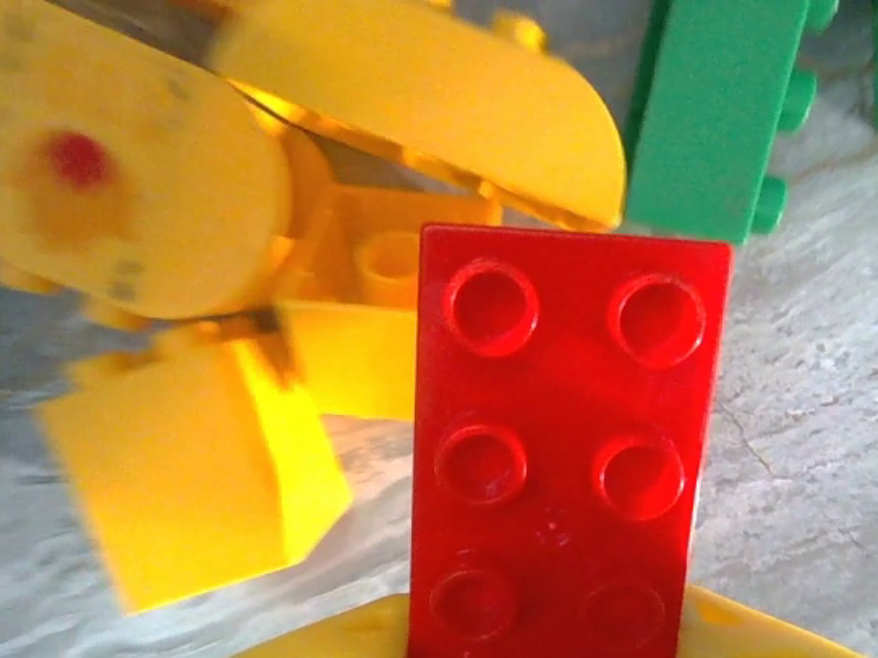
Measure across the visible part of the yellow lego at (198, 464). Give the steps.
Physical span ≈ 4.0 cm
Edge pixels: (152, 352), (246, 578)
Apparent span = √((246 - 152)² + (578 - 352)²) = 245 px
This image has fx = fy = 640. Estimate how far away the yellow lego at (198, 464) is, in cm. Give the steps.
Distance from the camera = focal length · physical span / apparent span = 640 · 4.0 / 245 = 10.4 cm
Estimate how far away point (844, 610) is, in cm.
13.7
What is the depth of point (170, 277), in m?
0.10
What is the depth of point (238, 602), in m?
0.14
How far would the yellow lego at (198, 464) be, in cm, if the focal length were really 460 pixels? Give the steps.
Distance from the camera = focal length · physical span / apparent span = 460 · 4.0 / 245 = 7.5 cm
